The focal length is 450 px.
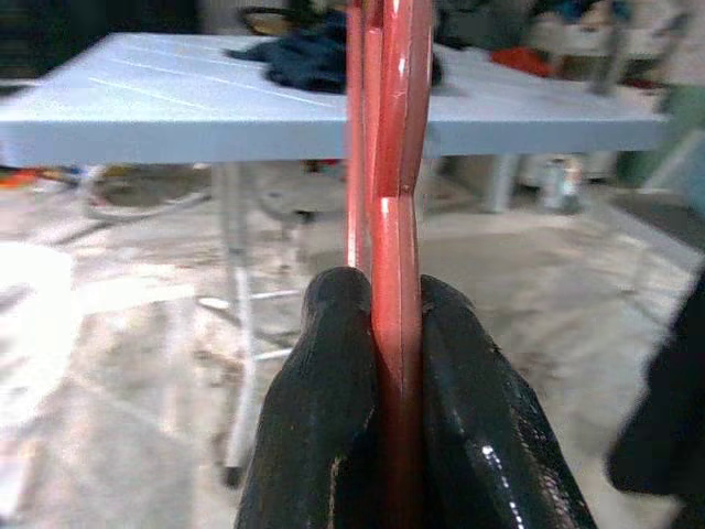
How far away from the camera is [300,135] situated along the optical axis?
0.429 meters

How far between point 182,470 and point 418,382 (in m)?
0.966

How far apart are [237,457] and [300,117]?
27.95 inches

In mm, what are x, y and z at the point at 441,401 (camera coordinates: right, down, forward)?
(11, 19, 60)

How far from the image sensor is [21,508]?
80.6 cm

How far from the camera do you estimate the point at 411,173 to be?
8.3 centimetres

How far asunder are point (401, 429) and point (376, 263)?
0.027 m

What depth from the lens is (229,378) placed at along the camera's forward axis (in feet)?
3.550

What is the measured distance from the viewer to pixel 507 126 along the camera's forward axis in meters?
0.490

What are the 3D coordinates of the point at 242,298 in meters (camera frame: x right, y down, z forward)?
(-0.235, 0.074, 0.929)

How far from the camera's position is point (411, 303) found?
0.241 feet

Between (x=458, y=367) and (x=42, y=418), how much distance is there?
1165 millimetres

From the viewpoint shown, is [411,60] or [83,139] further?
[83,139]

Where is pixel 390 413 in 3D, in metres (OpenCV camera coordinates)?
(0.005, 0.023, 0.067)

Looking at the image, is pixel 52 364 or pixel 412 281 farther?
pixel 52 364

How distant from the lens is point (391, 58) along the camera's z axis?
80mm

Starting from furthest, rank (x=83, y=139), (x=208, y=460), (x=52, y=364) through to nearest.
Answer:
(x=52, y=364)
(x=208, y=460)
(x=83, y=139)

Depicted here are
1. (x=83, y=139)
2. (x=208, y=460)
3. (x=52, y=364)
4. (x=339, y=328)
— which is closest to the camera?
(x=339, y=328)

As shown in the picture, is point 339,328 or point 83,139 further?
point 83,139

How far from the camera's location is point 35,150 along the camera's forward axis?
1.225 feet

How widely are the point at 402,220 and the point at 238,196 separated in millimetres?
830

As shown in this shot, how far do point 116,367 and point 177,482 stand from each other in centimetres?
36.7

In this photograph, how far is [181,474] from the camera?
873mm
